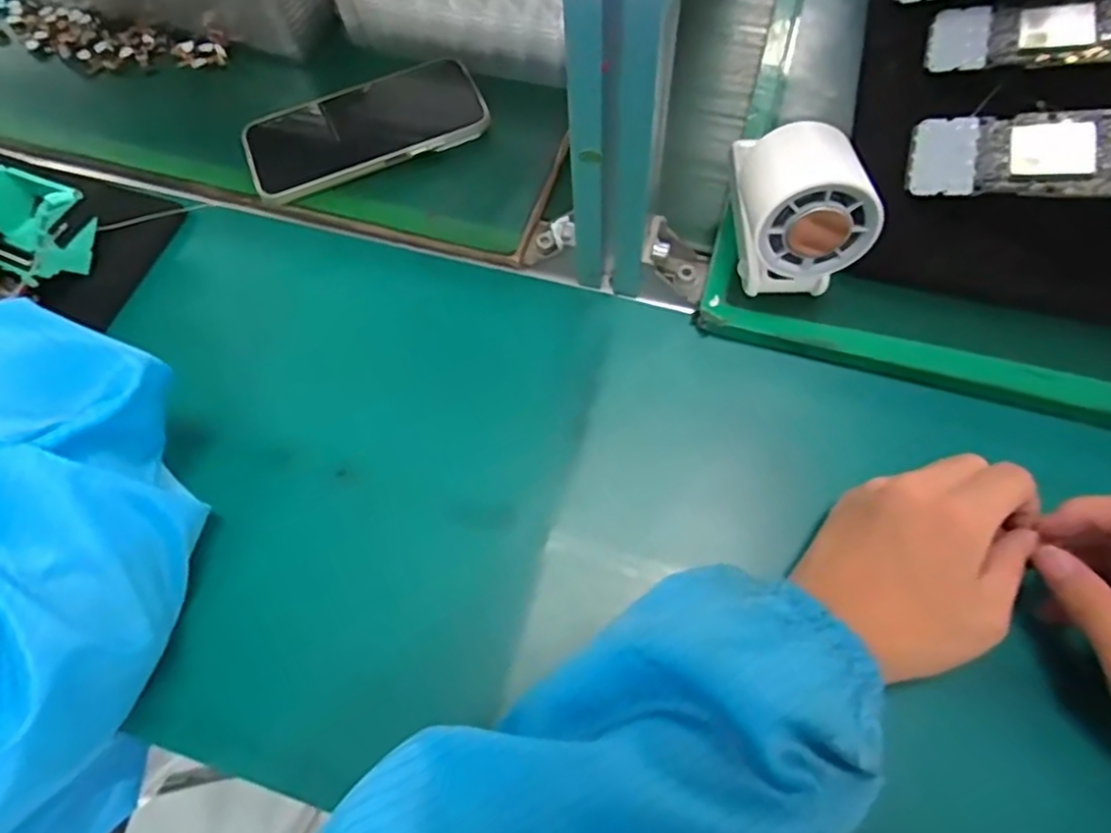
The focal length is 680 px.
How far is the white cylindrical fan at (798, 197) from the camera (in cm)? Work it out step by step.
Edges: (809, 120), (810, 295)
Real size ≈ 9.7 cm
Size in the image = √((810 − 809)² + (295 − 120)²) = 175 px
Distance = focal length × real size / size in the image = 680 × 9.7 / 175 = 37.7 cm
